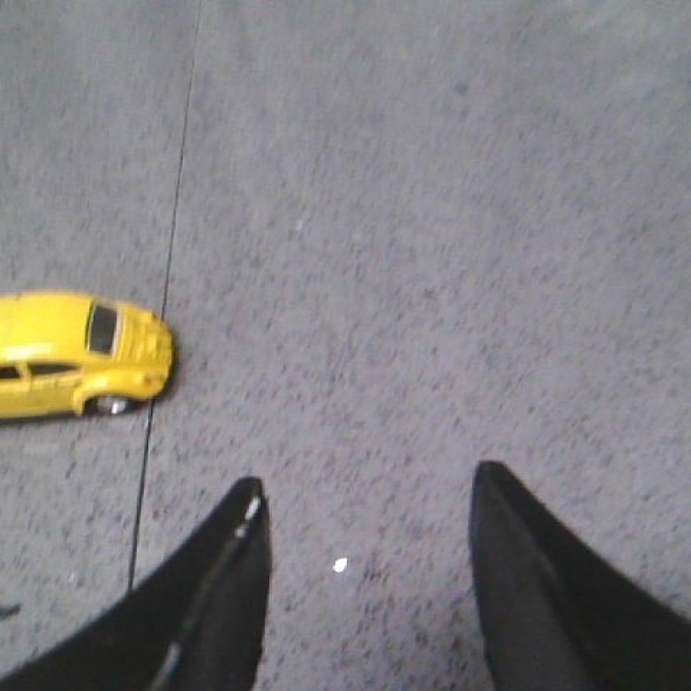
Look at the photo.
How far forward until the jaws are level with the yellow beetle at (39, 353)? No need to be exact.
roughly 0.15 meters
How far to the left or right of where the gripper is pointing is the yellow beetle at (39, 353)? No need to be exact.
0.13 meters left
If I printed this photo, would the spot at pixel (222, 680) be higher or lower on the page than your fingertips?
lower
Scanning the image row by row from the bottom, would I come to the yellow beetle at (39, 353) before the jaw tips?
no
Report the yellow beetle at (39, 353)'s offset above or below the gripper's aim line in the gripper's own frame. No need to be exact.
0.03 meters down
